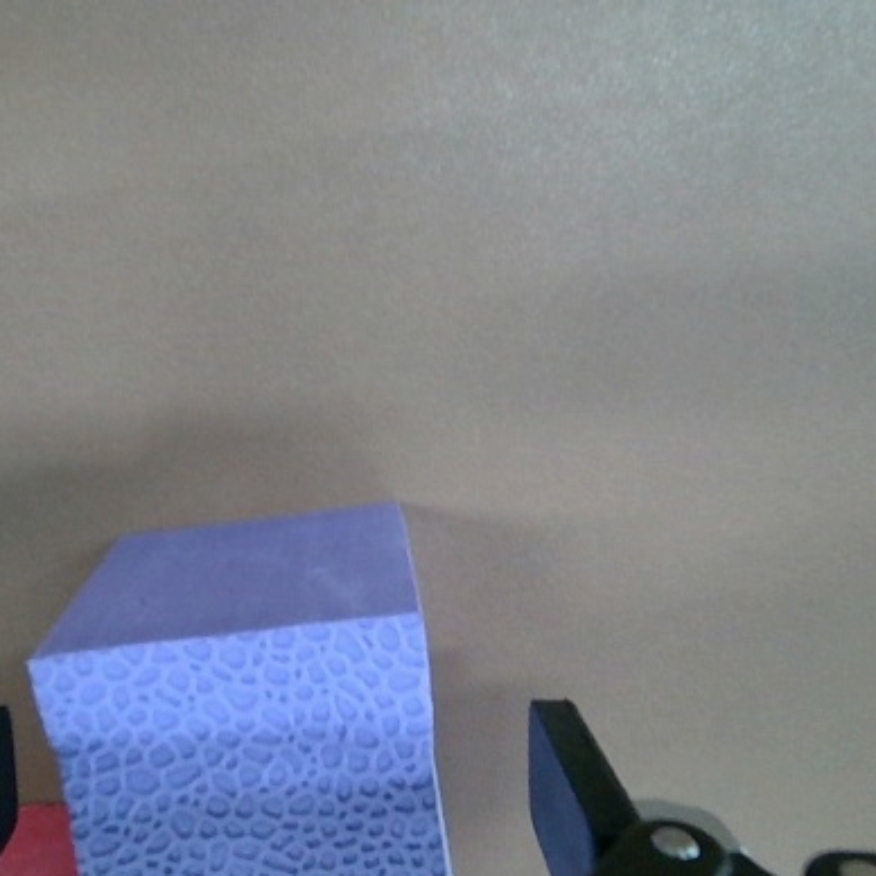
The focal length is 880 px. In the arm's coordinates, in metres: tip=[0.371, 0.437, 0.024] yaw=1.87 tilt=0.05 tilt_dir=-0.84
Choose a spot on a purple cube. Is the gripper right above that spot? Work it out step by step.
Purple cube: at (247, 737)
Spot straight below the gripper: (272, 719)
Gap right in the image: about 0.000 m
Gap up in the image: about 0.014 m (as if seen from straight overhead; perspective puts the point's pixel below the landing spot)
Image right, in the arm's axes = (cos(yaw), sin(yaw)) = (cos(1.87), sin(1.87)) = (-0.295, 0.956)
Image up, in the arm's axes = (-sin(yaw), cos(yaw)) = (-0.956, -0.295)
Move = gap right * image right + gap up * image up = 0.000 * (-0.295, 0.956) + 0.014 * (-0.956, -0.295) = (-0.013, -0.004) m
New position = tip + move = (0.371, 0.437) + (-0.013, -0.004) = (0.358, 0.433) m
Distance to move = sqrt((-0.013)^2 + (-0.004)^2) = 0.014 m
Lined up (within 0.02 m)? 0.014 < 0.02, so yes
